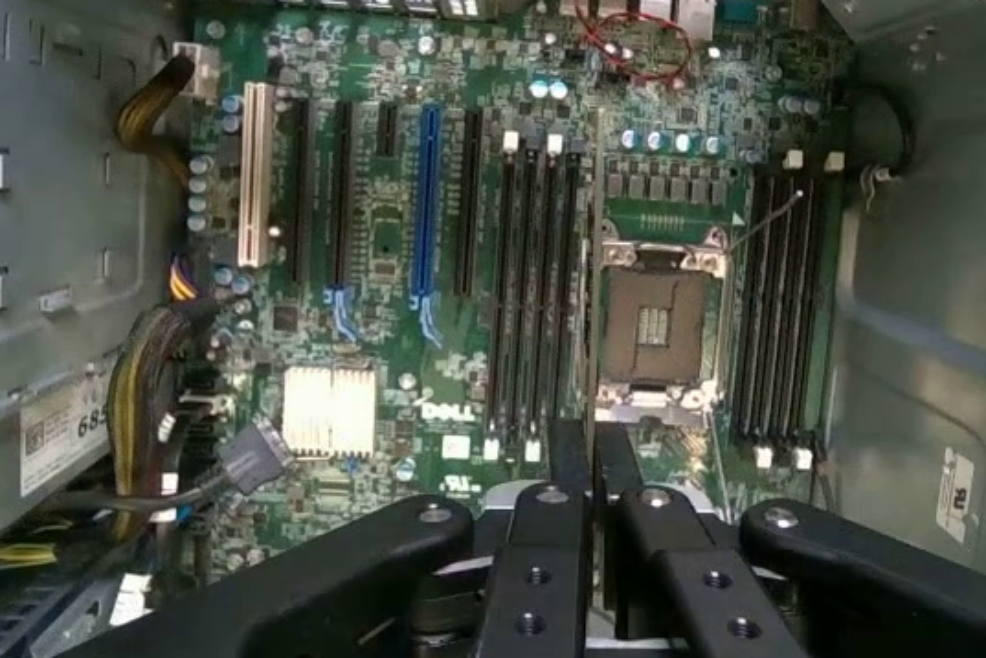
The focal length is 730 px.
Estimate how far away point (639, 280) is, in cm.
36.1
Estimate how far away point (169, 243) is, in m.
0.35
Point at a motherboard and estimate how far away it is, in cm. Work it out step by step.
Pixel: (478, 234)
Opposite edges: (222, 290), (831, 279)
Apparent size = √((831 − 222)² + (290 − 279)²) = 609 px
Physical size ≈ 30.4 cm
Distance from the camera = focal length × physical size / apparent size = 730 × 30.4 / 609 = 36.4 cm
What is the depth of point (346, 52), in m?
0.35
